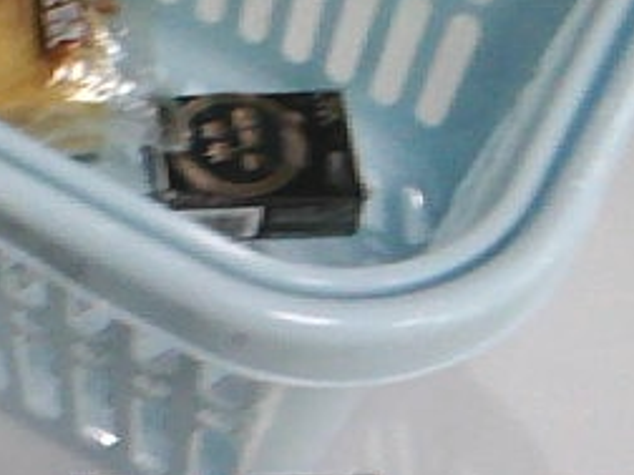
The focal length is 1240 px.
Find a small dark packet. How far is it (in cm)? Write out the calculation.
Pixel: (257, 167)
Edge pixels: (149, 168), (353, 163)
Apparent size = √((353 − 149)² + (168 − 163)²) = 204 px
Actual size ≈ 7.3 cm
Distance from the camera = focal length × actual size ÷ apparent size = 1240 × 7.3 ÷ 204 = 44.4 cm
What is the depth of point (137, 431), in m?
0.355
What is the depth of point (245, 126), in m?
0.444
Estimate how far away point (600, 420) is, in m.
0.432
